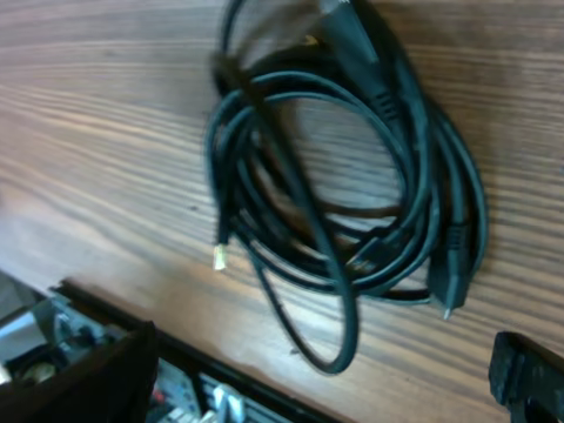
the black plug at (449, 257) side relative to gripper (left/right): right
